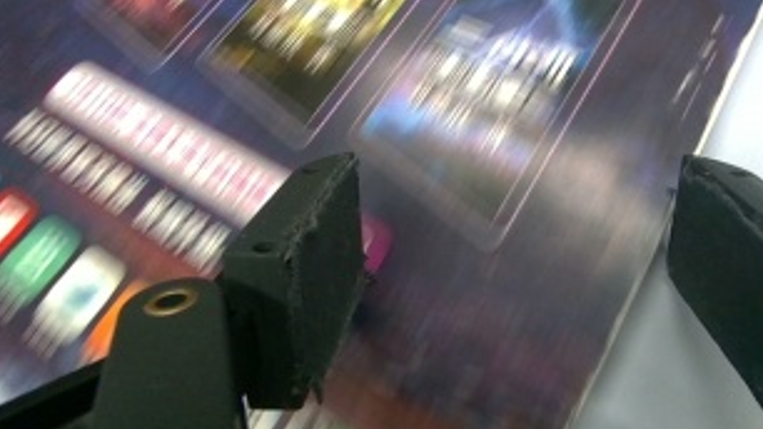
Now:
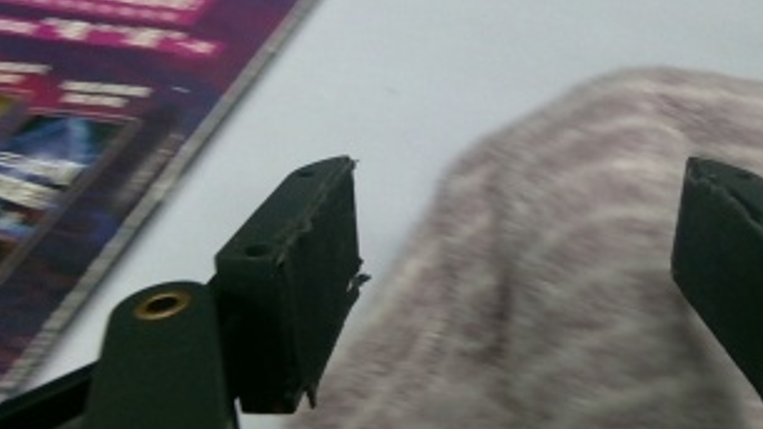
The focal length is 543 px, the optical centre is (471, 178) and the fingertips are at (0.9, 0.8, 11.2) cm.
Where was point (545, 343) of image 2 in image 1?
out of view
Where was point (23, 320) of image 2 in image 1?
[563, 305]
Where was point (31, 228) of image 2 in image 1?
[529, 146]
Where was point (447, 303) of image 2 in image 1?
out of view
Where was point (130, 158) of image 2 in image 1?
[650, 49]
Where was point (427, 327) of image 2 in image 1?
out of view
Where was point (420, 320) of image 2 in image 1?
out of view
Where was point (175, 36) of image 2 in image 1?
out of view
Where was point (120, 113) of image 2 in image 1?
out of view
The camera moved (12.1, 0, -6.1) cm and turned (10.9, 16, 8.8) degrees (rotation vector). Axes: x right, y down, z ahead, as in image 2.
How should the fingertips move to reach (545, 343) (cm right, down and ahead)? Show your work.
In image 1: out of view, so can't triangulate
Estimated depth ≈ 12.7 cm
Right of the camera = (x - centre x) × depth / focal length = (545 - 471) × 12.7 / 543 = 1.7 cm
Down from the camera = (y - centre y) × depth / focal length = (343 - 178) × 12.7 / 543 = 3.9 cm
Offset = (right, down, depth) - fingertips = (1.7, 3.9, 12.7) - (0.9, 0.8, 11.2) = (0.8, 3.1, 1.5) cm
Between the fingers? no
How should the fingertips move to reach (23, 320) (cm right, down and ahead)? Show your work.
In image 1: (563, 305)
Lens distortion: small
Without the rotation = (563, 305) rotated by (-10.9, -16, -8.8) degrees = (439, 413)
Shift in x = 439 - 23 = 416 px
Pixels from centre = 439 - 471 = -32 px
Depth = (focal length × move right - pixels from centre × move ahead) / shift = (543 × 12.1 - (-32) × (-6.1)) / 416 = (6570.3 - 195.2) / 416 = 6375.1 / 416 = 15.3 cm
Right of the camera ≈ -12.8 cm
Down from the camera ≈ 4.0 cm
Offset = (right, down, depth) - fingertips = (-12.8, 4.0, 15.3) - (0.9, 0.8, 11.2) = (-13.7, 3.2, 4.1) cm
Between the fingers? no
